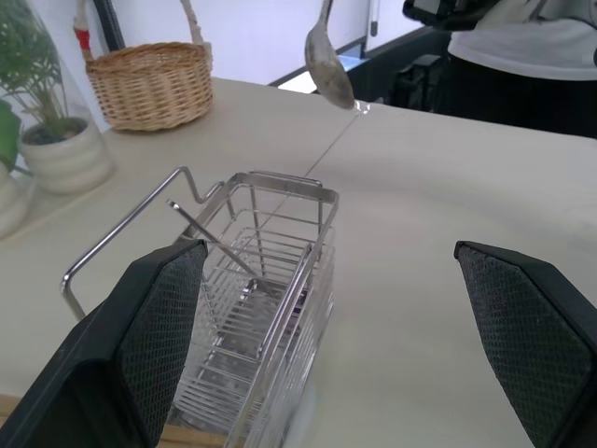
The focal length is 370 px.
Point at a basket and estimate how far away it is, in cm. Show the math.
Pixel: (154, 86)
Opposite edges: (86, 65), (210, 65)
Span in the image = 210 − 86 = 124 px
Real span ≈ 19.7 cm
Depth = focal length × real span / span in the image = 370 × 19.7 / 124 = 58.8 cm
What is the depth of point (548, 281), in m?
0.071
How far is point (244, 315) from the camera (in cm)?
32.0
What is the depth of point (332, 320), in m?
0.329
